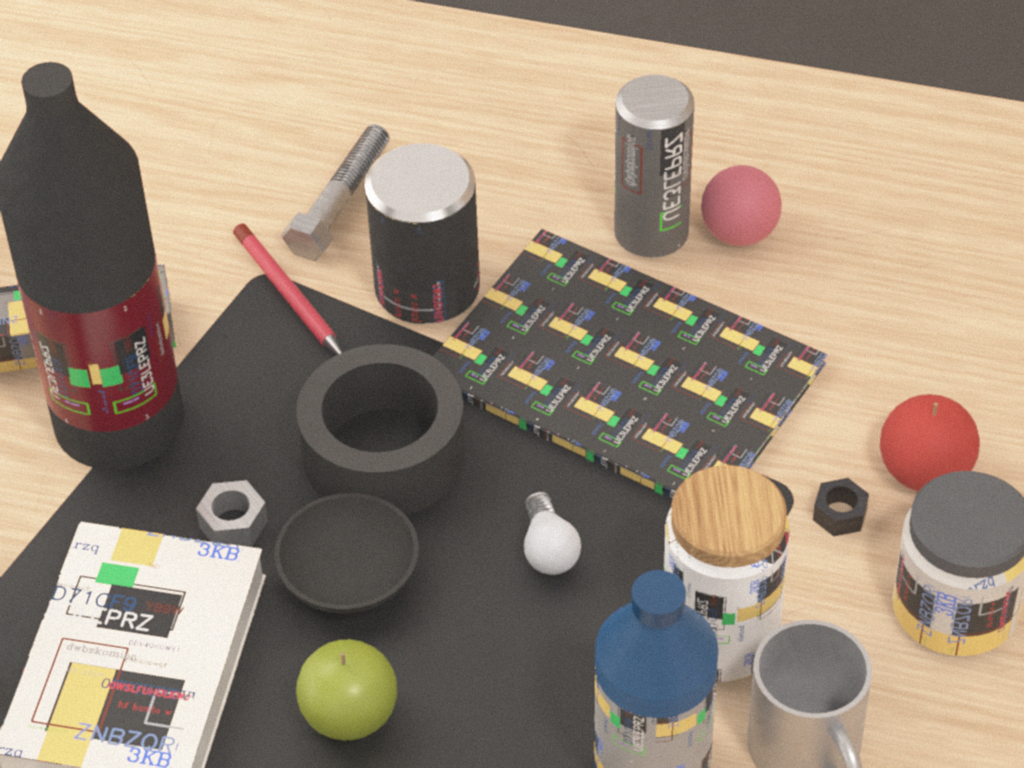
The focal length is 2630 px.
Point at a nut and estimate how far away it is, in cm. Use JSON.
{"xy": [840, 495], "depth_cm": 170.7}
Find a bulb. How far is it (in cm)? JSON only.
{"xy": [549, 537], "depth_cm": 165.5}
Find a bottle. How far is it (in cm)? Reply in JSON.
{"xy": [89, 278], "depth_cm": 160.2}
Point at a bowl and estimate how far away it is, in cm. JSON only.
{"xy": [346, 552], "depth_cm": 168.9}
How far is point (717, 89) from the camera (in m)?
1.97
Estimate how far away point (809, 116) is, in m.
1.95
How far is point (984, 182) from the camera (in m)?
1.90
